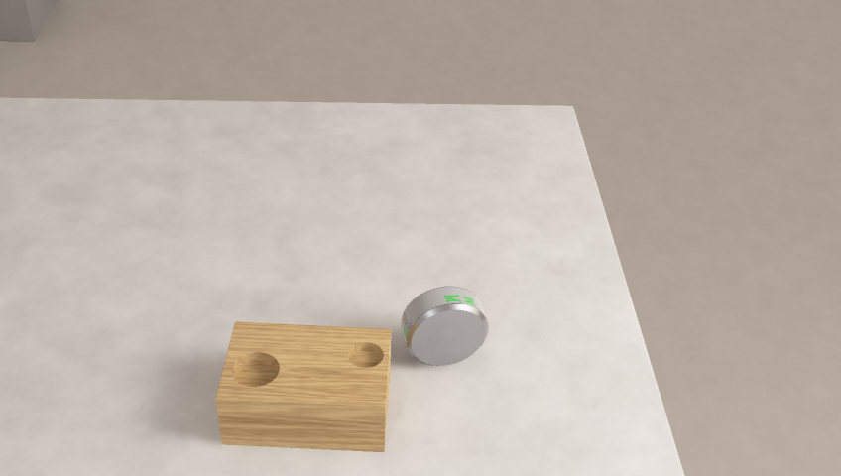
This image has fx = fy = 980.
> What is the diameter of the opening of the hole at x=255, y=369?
around 4.4 centimetres
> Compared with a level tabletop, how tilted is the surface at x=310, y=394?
around 0 deg
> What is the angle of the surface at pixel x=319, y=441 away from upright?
around 0 deg
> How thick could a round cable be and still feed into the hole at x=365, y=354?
around 3.4 centimetres
